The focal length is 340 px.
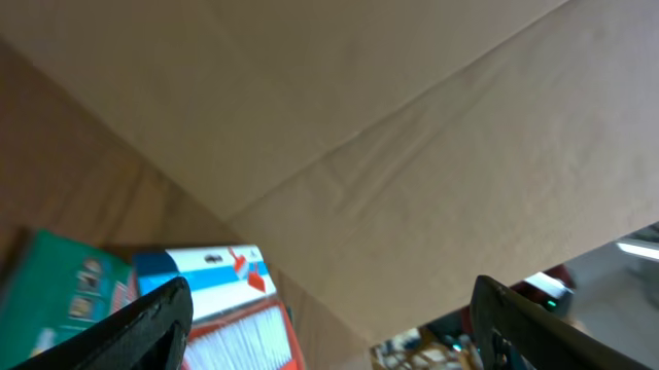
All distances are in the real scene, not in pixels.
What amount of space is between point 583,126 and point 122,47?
514 millimetres

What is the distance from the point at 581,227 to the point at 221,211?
0.534 metres

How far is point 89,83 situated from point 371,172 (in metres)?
0.314

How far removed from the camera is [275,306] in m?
0.404

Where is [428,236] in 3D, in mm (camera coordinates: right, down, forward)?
(149, 78, 488)

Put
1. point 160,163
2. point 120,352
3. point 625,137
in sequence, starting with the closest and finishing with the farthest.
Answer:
point 120,352 → point 160,163 → point 625,137

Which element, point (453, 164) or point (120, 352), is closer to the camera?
point (120, 352)

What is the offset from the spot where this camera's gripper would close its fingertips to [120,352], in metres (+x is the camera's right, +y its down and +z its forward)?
(-0.040, -0.002, -0.030)

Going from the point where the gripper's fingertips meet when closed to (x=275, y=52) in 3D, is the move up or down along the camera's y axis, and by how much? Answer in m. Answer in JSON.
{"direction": "up", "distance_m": 0.161}

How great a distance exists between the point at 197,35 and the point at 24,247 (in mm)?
215

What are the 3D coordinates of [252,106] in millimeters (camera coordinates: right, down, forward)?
(-77, -81, 351)

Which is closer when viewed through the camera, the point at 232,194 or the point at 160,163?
the point at 160,163

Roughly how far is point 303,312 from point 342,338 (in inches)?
4.22

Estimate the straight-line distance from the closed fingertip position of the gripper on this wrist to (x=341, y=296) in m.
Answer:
0.487

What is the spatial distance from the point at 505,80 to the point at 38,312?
43.7 cm

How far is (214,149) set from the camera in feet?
1.241

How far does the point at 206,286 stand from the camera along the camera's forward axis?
0.319 meters

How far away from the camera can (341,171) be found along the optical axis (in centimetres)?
40.7

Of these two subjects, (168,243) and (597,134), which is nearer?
(168,243)

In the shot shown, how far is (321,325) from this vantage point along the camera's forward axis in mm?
523

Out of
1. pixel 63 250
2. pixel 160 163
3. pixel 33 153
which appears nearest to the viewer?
pixel 63 250

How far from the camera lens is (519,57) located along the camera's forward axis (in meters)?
0.340

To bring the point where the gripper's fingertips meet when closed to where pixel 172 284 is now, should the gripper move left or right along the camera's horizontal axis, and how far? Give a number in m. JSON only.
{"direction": "left", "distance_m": 0.040}

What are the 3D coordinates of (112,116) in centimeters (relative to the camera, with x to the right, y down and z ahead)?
(-22.4, -7.0, 34.7)

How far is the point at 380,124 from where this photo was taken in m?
0.373

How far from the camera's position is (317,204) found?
0.436 metres

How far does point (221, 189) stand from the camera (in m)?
0.411
